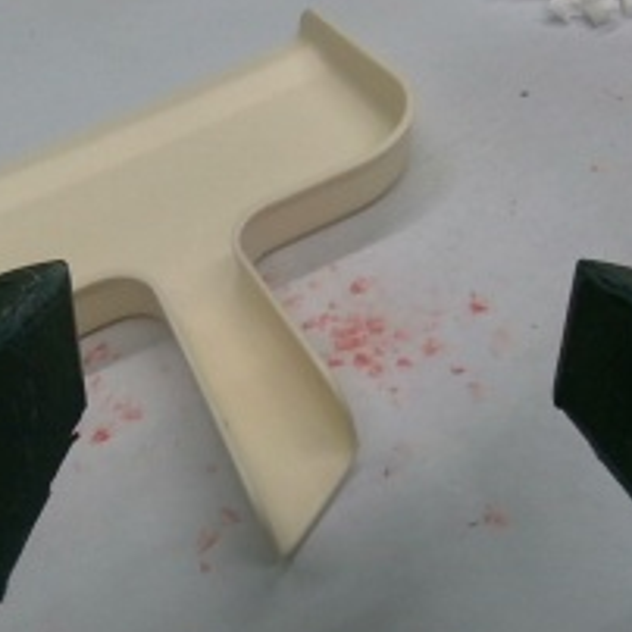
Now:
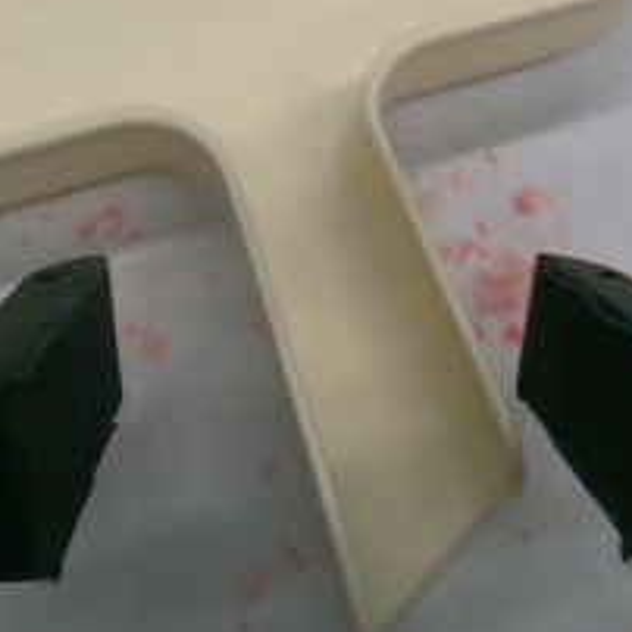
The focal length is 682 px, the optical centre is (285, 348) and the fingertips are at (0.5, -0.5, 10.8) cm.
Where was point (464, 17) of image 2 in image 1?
[291, 191]
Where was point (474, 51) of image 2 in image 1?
[305, 210]
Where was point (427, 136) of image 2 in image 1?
[292, 265]
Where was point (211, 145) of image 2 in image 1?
[149, 282]
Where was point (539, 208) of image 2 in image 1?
[367, 287]
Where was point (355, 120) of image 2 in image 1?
[230, 255]
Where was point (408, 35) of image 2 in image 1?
[260, 208]
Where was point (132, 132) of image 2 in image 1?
[106, 287]
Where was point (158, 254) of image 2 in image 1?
[131, 363]
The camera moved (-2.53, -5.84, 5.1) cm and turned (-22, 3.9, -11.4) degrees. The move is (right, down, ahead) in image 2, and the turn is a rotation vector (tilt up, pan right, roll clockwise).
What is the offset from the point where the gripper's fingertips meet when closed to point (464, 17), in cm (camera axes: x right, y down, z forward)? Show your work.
Same point in image 1: (291, 191)
Lens distortion: small
With the camera's turn undone = (291, 191) rotated by (22, -3.9, 11.4) degrees = (307, -127)
Shift in x = 307 − 464 = -157 px
Pixels from centre = 307 − 285 = 22 px
Depth = (focal length × move right − pixels from centre × move ahead) ÷ shift = (682 × (-2.53) − 22 × 5.1) ÷ (-157) = (-1725.46 − 112.2) ÷ (-157) = -1837.66 ÷ (-157) = 11.7 cm
Right of the camera = (x − centre x) × depth ÷ focal length = (464 − 285) × 11.7 ÷ 682 = 3.1 cm
Down from the camera = (y − centre y) × depth ÷ focal length = (17 − 348) × 11.7 ÷ 682 = -5.7 cm
Offset = (right, down, depth) − fingertips = (3.1, -5.7, 11.7) − (0.5, -0.5, 10.8) = (2.6, -5.2, 0.9) cm
Between the fingers? no
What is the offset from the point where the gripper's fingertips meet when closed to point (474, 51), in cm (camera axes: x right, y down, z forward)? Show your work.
Same point in image 1: (305, 210)
Lens distortion: small
With the camera's turn undone = (305, 210) rotated by (22, -3.9, 11.4) degrees = (318, -97)
Shift in x = 318 − 474 = -156 px
Pixels from centre = 318 − 285 = 33 px
Depth = (focal length × move right − pixels from centre × move ahead) ÷ shift = (682 × (-2.53) − 33 × 5.1) ÷ (-156) = (-1725.46 − 168.3) ÷ (-156) = -1893.76 ÷ (-156) = 12.1 cm
Right of the camera = (x − centre x) × depth ÷ focal length = (474 − 285) × 12.1 ÷ 682 = 3.4 cm
Down from the camera = (y − centre y) × depth ÷ focal length = (51 − 348) × 12.1 ÷ 682 = -5.3 cm
Offset = (right, down, depth) − fingertips = (3.4, -5.3, 12.1) − (0.5, -0.5, 10.8) = (2.9, -4.8, 1.3) cm
Between the fingers? no
